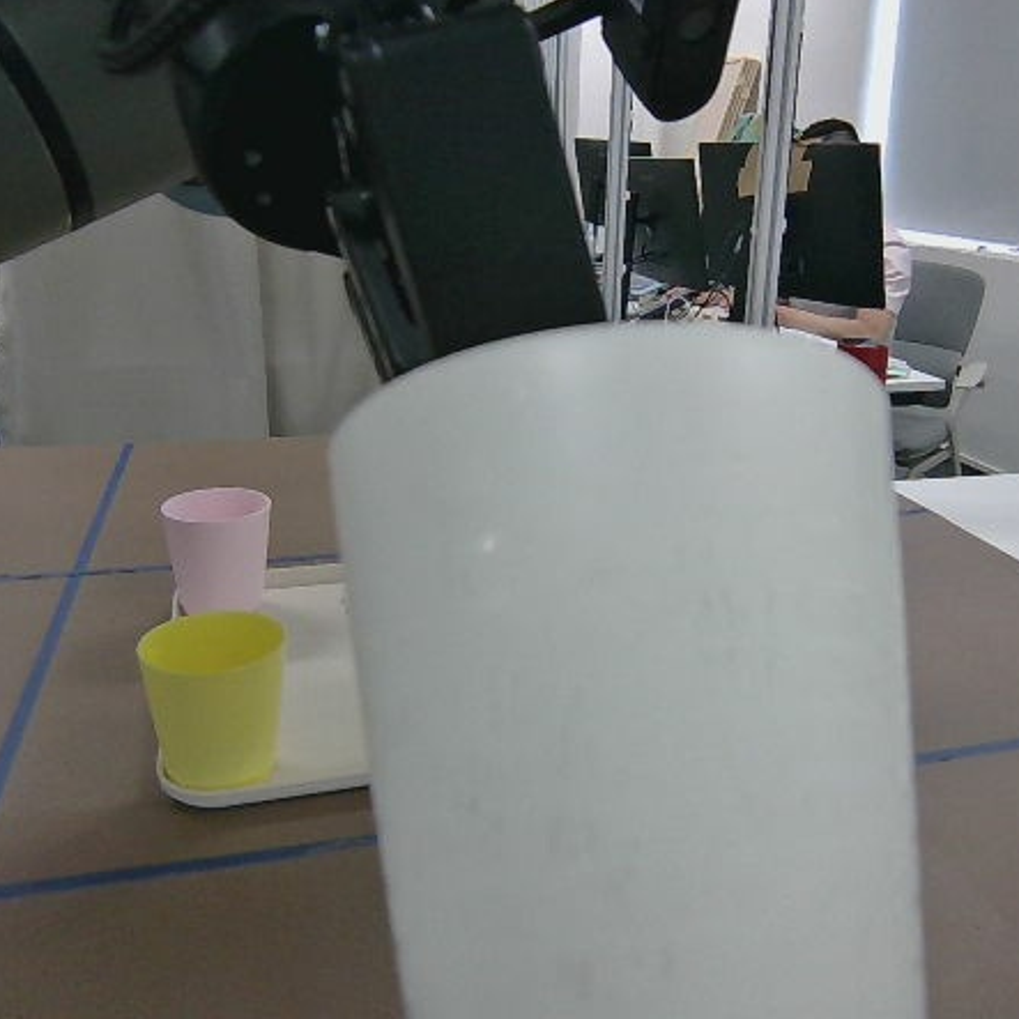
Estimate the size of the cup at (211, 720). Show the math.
Actual size ≈ 9.8 cm
Endpoints: (211, 613), (211, 790)
Size in pixels = 790 − 613 = 177 px
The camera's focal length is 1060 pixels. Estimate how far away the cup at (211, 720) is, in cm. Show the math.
Depth = focal length × actual size / size in pixels = 1060 × 9.8 / 177 = 58.7 cm
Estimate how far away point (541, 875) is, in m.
0.128
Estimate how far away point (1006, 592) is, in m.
0.893
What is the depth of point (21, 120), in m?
0.253
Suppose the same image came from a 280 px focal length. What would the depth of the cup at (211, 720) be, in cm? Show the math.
Depth = focal length × actual size / size in pixels = 280 × 9.8 / 177 = 15.5 cm
